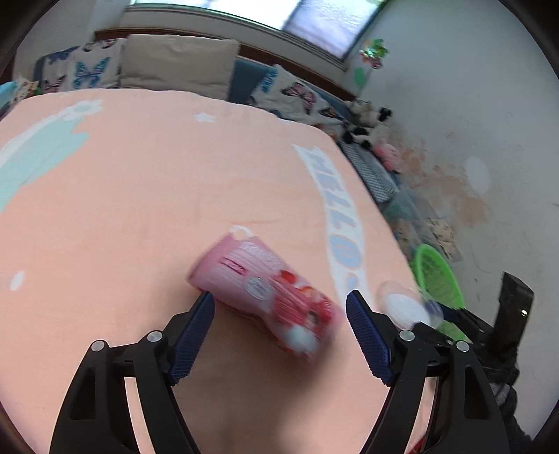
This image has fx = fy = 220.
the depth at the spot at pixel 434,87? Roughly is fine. 0.81 m
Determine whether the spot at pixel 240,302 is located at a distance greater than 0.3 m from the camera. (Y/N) N
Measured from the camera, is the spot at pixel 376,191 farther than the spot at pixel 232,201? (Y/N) Y
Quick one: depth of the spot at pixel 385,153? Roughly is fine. 1.08 m
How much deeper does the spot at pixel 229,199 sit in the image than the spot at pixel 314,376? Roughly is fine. 0.08 m
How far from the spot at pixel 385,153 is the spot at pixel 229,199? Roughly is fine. 1.17 m
